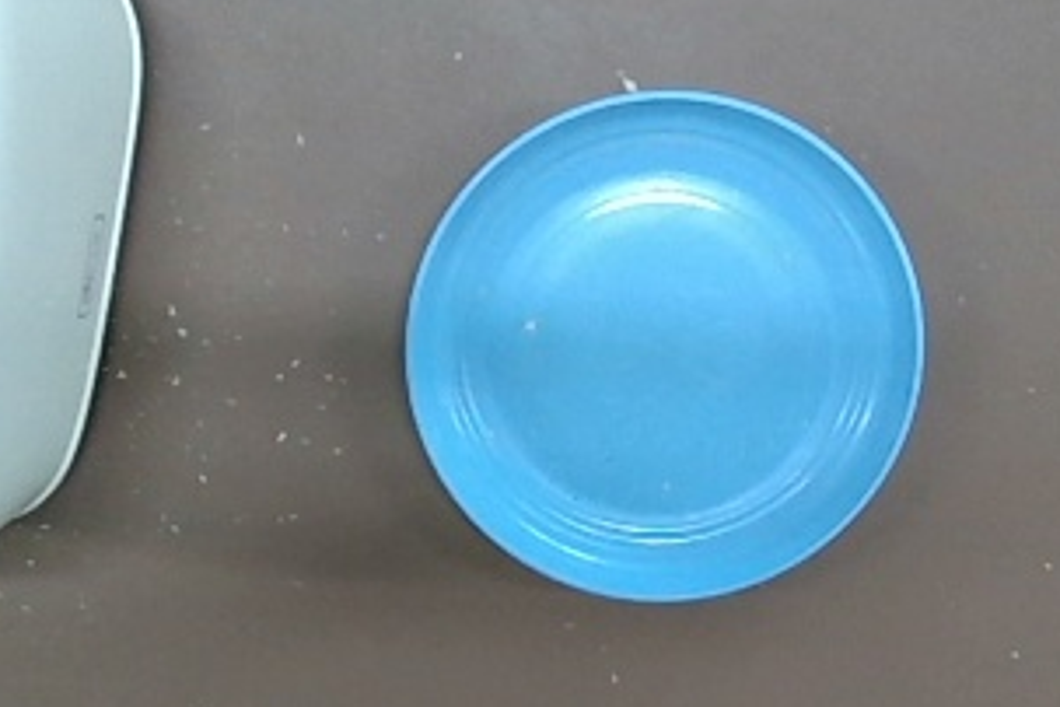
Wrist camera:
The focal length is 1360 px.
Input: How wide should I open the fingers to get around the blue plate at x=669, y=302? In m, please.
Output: roughly 0.197 m
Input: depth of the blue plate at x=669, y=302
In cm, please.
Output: 53.1 cm.
